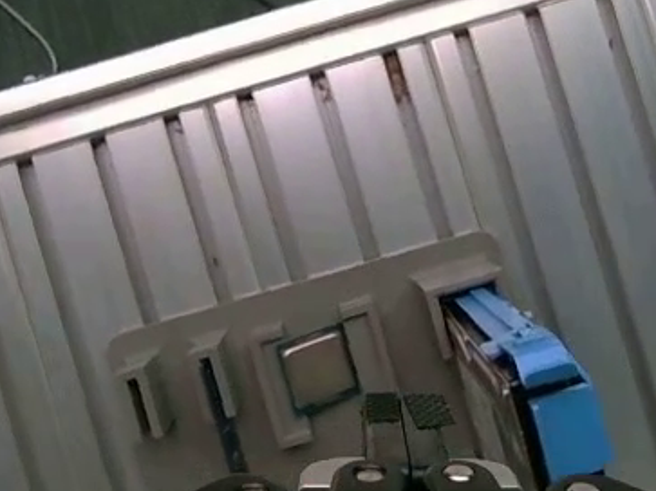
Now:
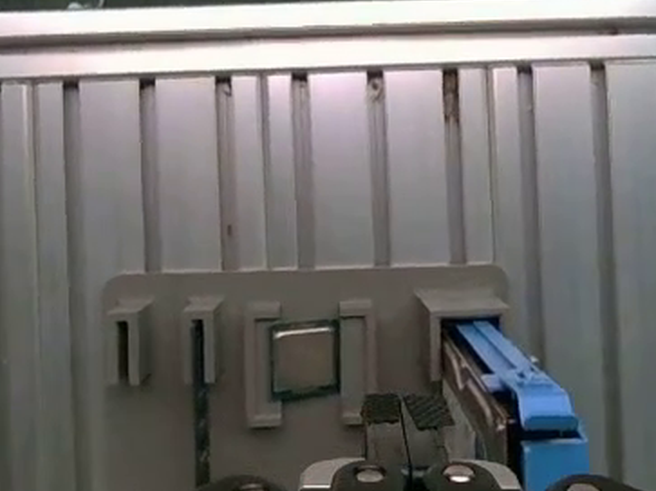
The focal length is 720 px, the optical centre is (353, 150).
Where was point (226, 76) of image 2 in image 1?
[174, 114]
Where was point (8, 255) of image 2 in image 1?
[6, 343]
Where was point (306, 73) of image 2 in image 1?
[250, 91]
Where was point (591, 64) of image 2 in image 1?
[525, 11]
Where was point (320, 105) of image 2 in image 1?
[272, 119]
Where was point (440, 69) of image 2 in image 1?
[379, 54]
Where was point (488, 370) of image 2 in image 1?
[487, 338]
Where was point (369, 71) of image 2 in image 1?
[311, 73]
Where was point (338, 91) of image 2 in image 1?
[286, 100]
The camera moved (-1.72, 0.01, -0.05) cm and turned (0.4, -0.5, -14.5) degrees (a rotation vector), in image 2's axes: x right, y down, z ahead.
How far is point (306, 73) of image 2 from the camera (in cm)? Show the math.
Same point in image 1: (250, 91)
Lens distortion: small
Without the rotation = (250, 91) rotated by (-0.4, 0.5, 14.5) degrees = (274, 73)
Parallax in x = 274 - 306 = -32 px
Pixels from centre = 274 - 353 = -79 px
Depth = (focal length * move right - pixels from centre * move ahead) / parallax = (720 * (-1.72) - (-79) * (-0.05)) / (-32) = (-1238.4 - 3.95) / (-32) = -1242.35 / (-32) = 38.8 cm
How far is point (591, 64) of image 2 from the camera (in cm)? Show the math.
Same point in image 1: (525, 11)
Lens distortion: small
Without the rotation = (525, 11) rotated by (-0.4, 0.5, 14.5) degrees = (560, 64)
Parallax in x = 560 - 591 = -31 px
Pixels from centre = 560 - 353 = 207 px
Depth = (focal length * move right - pixels from centre * move ahead) / parallax = (720 * (-1.72) - 207 * (-0.05)) / (-31) = (-1238.4 - (-10.35)) / (-31) = -1228.05 / (-31) = 39.6 cm
